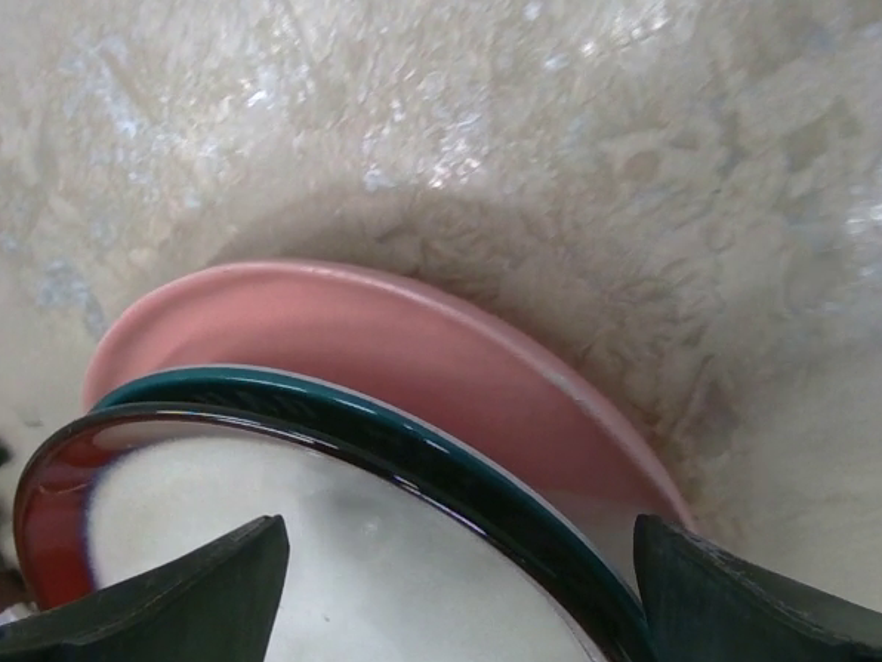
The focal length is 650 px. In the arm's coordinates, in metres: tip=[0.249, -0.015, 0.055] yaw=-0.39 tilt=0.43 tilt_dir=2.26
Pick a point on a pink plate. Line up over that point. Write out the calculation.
Pink plate: pixel (342, 325)
Spot straight below the gripper: (455, 522)
Offset right in the image ≈ -0.040 m
Offset up in the image ≈ 0.031 m
Image right, in the arm's axes = (cos(yaw), sin(yaw)) = (cos(-0.39), sin(-0.39)) = (0.925, -0.380)
Image up, in the arm's axes = (-sin(yaw), cos(yaw)) = (0.380, 0.925)
Move = offset right · image right + offset up · image up = -0.040 · (0.925, -0.380) + 0.031 · (0.380, 0.925) = (-0.025, 0.044) m
Goal = tip + move = (0.249, -0.015) + (-0.025, 0.044) = (0.224, 0.029) m
Length of the move = √((-0.025)² + 0.044²) = 0.051 m
Lined up to begin with (within 0.02 m)? 0.051 ≥ 0.02, so no
